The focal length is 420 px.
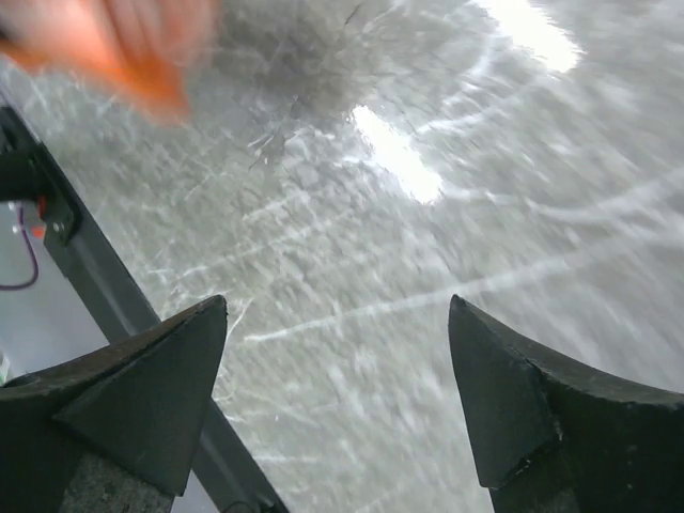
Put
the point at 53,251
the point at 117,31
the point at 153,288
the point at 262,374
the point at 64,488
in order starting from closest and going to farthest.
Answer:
the point at 64,488 < the point at 117,31 < the point at 262,374 < the point at 153,288 < the point at 53,251

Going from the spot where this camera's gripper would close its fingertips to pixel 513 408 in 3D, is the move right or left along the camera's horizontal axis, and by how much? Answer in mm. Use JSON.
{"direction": "right", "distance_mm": 40}

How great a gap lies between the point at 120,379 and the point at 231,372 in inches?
14.66

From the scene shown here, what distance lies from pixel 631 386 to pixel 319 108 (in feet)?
0.897

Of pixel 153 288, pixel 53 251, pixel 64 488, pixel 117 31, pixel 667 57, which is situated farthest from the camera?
pixel 53 251

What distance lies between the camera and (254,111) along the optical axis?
1.103 ft

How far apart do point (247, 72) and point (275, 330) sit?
0.220m

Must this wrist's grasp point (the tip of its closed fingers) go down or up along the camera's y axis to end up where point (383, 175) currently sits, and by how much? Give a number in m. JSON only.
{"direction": "up", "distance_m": 0.072}

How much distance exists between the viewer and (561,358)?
9.1 centimetres

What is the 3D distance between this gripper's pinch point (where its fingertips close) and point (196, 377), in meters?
0.052

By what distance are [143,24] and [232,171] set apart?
15.5 cm

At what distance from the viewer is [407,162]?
0.278m

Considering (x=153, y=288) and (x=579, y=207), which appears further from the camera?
(x=153, y=288)

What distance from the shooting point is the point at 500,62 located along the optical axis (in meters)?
0.235

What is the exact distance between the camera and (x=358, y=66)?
0.920 ft

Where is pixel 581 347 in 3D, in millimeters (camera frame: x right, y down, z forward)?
(137, 55, 247)

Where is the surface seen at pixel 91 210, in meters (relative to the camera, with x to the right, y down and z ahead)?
(-0.315, -0.054, 0.507)

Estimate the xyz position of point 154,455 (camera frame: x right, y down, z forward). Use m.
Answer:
(-0.045, 0.046, 0.095)

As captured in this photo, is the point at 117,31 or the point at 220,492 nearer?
the point at 117,31

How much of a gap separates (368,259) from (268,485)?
29.3cm

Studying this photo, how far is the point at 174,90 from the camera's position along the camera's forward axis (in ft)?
0.781

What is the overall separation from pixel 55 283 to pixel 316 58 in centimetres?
53.5

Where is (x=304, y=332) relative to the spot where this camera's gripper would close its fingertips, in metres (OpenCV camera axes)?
(-0.035, 0.050, 0.215)

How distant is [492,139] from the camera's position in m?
0.247

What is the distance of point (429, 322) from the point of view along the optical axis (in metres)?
0.297

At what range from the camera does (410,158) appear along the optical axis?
27.6 cm

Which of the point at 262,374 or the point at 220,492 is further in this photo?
the point at 220,492
